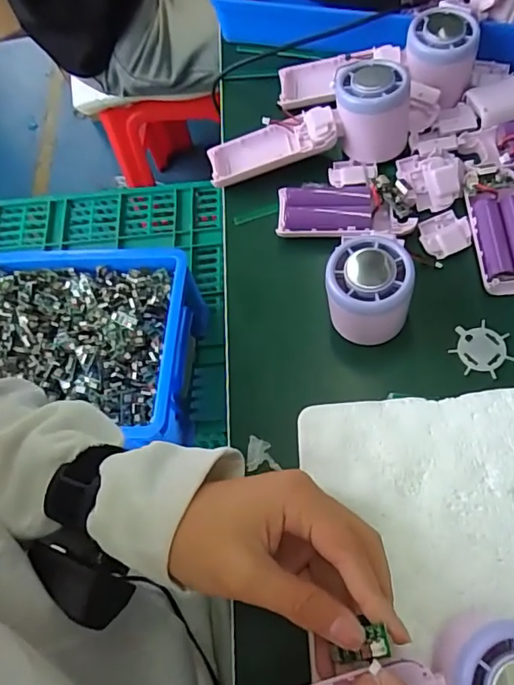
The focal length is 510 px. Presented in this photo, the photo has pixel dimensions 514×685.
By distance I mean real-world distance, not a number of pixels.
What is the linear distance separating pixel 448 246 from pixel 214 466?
232 millimetres

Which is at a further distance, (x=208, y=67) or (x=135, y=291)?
(x=208, y=67)

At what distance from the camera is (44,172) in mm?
1721

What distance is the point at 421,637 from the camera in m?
0.25

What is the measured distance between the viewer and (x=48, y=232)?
94.5 cm

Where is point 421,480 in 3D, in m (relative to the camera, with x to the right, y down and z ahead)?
(0.103, 0.086, 0.291)

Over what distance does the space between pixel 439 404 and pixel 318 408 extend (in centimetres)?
7.9

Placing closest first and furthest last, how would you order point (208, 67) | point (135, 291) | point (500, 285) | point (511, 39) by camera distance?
point (500, 285)
point (511, 39)
point (135, 291)
point (208, 67)

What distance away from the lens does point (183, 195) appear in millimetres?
903

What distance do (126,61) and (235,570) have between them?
30.48 inches

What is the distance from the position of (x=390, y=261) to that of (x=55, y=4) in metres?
0.68

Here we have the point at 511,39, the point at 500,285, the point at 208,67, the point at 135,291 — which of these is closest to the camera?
the point at 500,285

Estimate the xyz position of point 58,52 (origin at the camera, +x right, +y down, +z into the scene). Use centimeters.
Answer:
(-28.1, -42.5, 84.3)

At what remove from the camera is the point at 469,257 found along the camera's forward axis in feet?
1.18

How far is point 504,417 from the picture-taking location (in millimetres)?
296

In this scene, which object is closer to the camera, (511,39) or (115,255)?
(511,39)

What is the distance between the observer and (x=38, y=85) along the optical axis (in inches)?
64.39

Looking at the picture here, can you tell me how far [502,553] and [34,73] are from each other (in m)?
1.78

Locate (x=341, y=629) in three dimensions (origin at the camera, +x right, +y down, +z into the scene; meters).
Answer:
(0.043, 0.140, 0.230)

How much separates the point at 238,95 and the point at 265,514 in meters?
0.40

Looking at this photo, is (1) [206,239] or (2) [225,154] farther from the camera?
(1) [206,239]

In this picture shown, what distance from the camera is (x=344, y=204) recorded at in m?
0.39

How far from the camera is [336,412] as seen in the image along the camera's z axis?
1.062 feet
